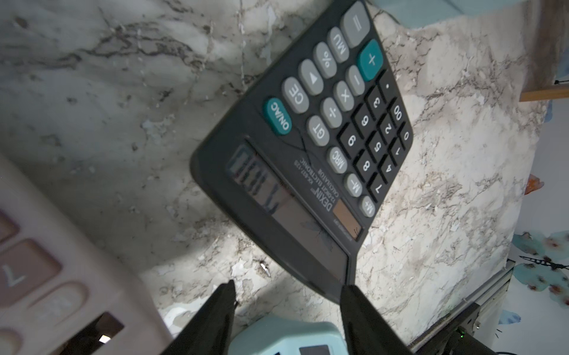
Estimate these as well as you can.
(1) How far from the camera would you say point (83, 140) is (centimetres)?
Solution: approximately 8.1cm
(2) Report the depth value at point (56, 60). (Unit: centimetres)
Solution: approximately 7.3cm
(3) What's the straight distance from point (153, 70) over to the black calculator at pixel (323, 138) (centimetres)?
Solution: approximately 8.1cm
